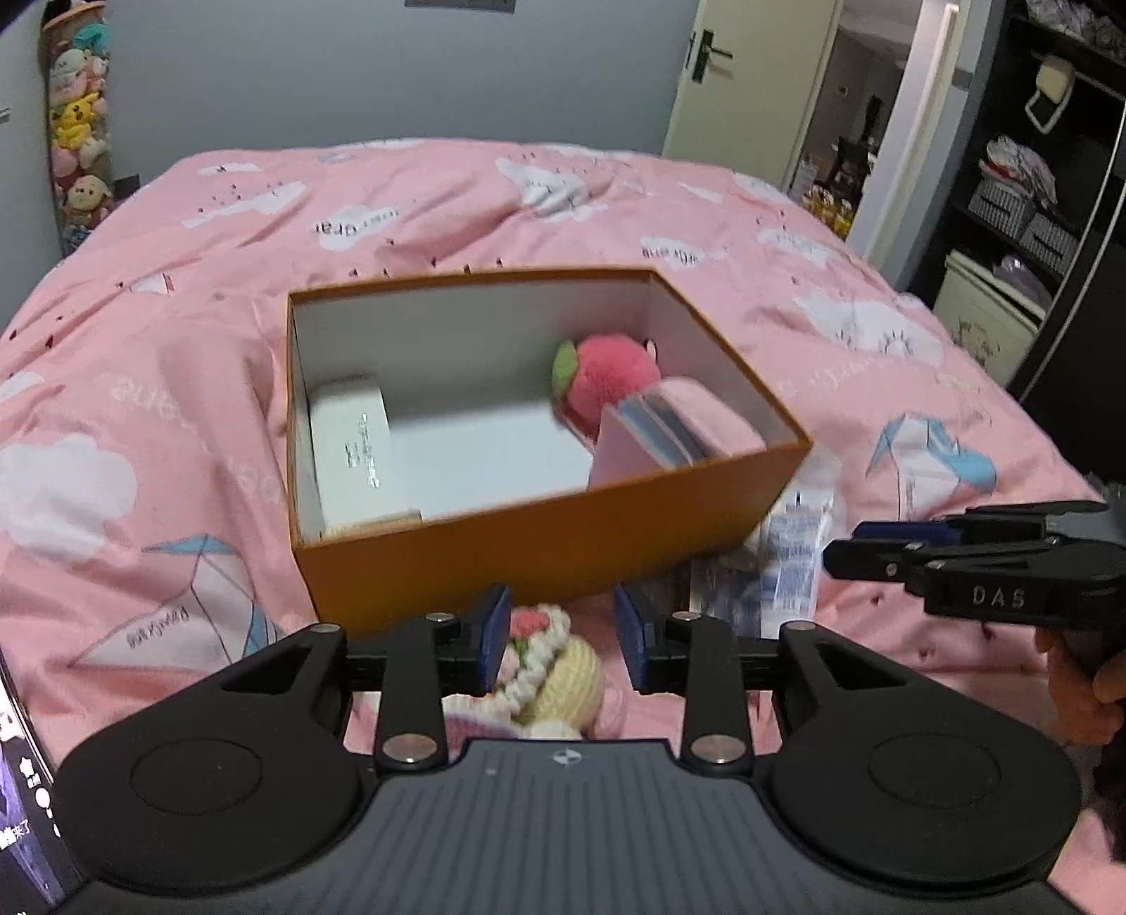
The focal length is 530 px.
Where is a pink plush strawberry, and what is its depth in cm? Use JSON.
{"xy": [609, 379], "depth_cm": 41.4}
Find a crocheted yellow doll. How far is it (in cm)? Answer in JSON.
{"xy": [557, 677], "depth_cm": 23.0}
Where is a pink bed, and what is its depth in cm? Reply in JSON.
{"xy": [175, 338], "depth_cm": 28.5}
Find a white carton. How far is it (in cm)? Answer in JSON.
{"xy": [352, 450], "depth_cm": 34.9}
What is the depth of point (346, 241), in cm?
59.4
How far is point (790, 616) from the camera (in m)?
0.330
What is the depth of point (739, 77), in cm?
178.3
